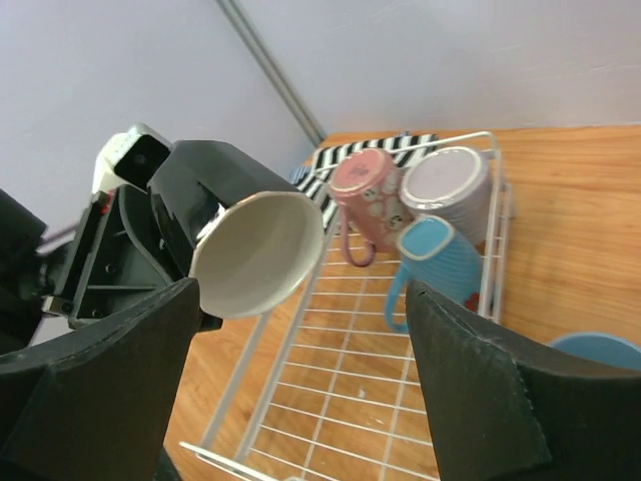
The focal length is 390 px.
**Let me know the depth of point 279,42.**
About 817 millimetres.

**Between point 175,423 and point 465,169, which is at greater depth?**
Point 175,423.

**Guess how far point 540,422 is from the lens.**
About 61 millimetres.

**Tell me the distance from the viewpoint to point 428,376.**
About 120 millimetres.

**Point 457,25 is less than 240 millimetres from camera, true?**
No.

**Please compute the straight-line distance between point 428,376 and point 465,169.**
About 350 millimetres.

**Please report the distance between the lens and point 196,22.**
About 775 millimetres.

